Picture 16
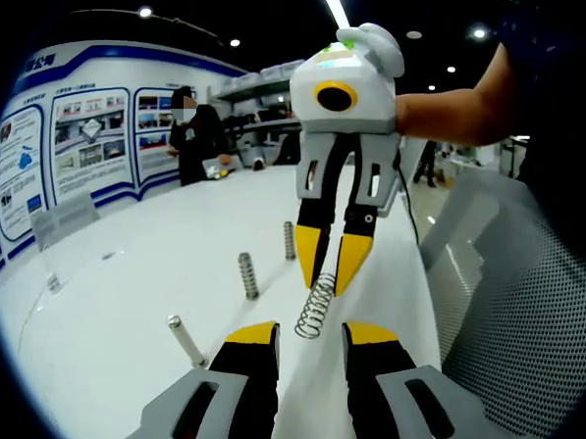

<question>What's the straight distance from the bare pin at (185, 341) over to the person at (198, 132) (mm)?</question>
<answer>Best guess: 1741 millimeters.</answer>
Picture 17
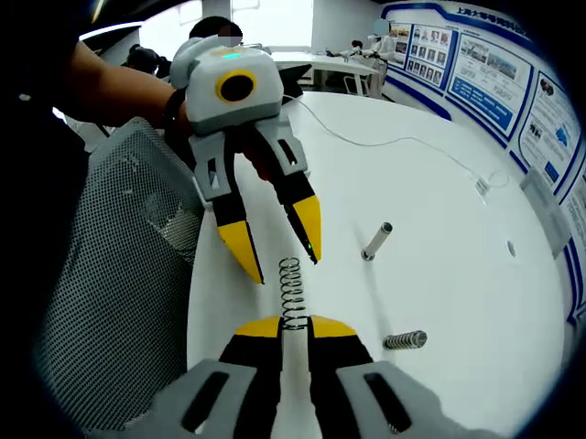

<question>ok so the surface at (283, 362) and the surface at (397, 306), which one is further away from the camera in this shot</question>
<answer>My answer is the surface at (397, 306).</answer>
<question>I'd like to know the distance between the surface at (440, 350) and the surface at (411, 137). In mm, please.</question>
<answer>496 millimeters</answer>
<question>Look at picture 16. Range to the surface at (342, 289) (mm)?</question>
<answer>It's 139 millimeters away.</answer>
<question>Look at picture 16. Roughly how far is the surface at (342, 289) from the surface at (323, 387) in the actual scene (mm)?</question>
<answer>About 84 millimeters apart.</answer>
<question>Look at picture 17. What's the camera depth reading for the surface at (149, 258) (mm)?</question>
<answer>It's 169 millimeters away.</answer>
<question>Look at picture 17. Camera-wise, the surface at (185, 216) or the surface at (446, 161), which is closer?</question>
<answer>Going with the surface at (185, 216).</answer>
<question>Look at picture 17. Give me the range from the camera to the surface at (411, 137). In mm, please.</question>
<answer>417 millimeters from the camera.</answer>
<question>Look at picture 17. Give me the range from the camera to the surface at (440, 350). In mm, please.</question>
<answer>Maybe 142 millimeters.</answer>
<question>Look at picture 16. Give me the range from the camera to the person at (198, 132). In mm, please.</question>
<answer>Around 1491 millimeters.</answer>
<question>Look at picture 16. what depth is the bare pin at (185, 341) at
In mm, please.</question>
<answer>126 millimeters from the camera.</answer>
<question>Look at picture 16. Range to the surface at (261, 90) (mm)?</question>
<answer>Depth: 2331 millimeters.</answer>
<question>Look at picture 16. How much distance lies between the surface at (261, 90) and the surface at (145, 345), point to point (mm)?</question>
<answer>Estimated: 2856 millimeters.</answer>
